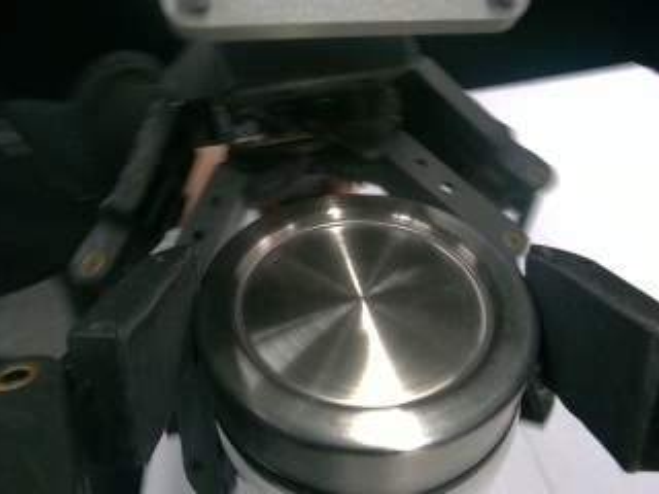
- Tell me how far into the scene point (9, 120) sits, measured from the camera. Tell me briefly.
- Point (9, 120) sits 28.8 centimeters from the camera.
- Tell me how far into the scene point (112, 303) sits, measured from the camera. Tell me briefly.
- Point (112, 303) sits 6.9 centimeters from the camera.
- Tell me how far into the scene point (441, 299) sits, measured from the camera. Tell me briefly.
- Point (441, 299) sits 8.4 centimeters from the camera.
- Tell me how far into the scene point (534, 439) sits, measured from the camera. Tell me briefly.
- Point (534, 439) sits 23.1 centimeters from the camera.
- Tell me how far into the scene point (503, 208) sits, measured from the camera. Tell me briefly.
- Point (503, 208) sits 13.7 centimeters from the camera.
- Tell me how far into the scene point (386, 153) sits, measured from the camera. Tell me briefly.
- Point (386, 153) sits 12.7 centimeters from the camera.
